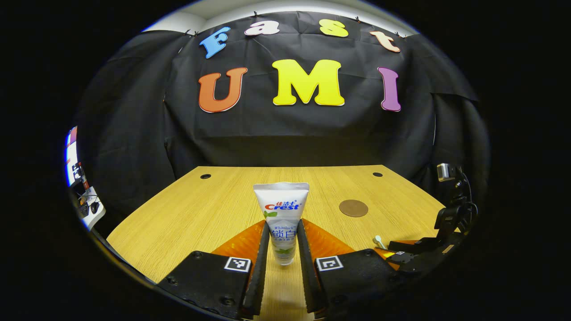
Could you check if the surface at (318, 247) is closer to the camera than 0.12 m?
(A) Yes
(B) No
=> (A) Yes
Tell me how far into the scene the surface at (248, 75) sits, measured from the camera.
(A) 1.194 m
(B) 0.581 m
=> (B) 0.581 m
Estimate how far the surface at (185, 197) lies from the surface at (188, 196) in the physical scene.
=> 0.012 m
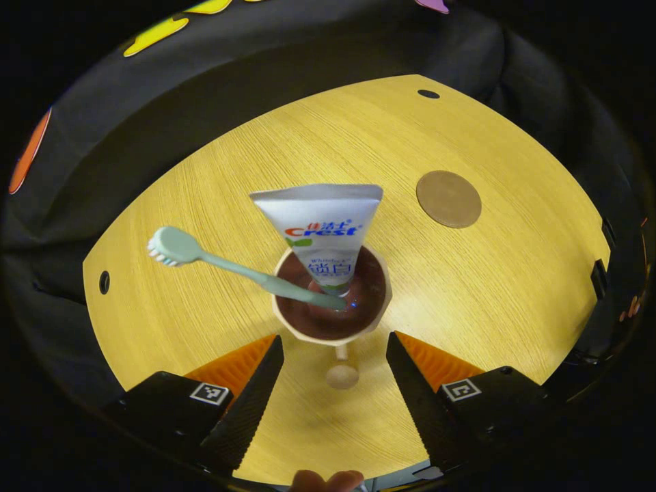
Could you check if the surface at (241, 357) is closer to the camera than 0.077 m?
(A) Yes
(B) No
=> (B) No
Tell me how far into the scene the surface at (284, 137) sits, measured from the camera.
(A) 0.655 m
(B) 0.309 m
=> (B) 0.309 m
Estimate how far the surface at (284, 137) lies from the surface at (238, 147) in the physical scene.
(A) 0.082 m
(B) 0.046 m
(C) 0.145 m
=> (A) 0.082 m
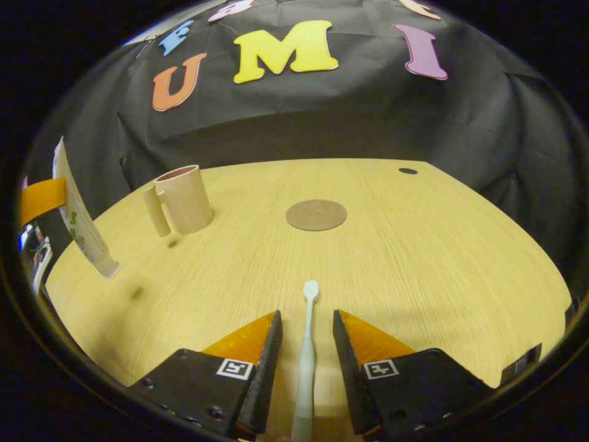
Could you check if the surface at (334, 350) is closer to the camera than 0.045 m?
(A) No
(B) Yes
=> (A) No
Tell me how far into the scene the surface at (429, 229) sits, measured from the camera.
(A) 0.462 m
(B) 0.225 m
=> (B) 0.225 m
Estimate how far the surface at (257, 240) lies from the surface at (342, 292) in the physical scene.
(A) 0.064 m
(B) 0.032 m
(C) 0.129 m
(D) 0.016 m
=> (C) 0.129 m
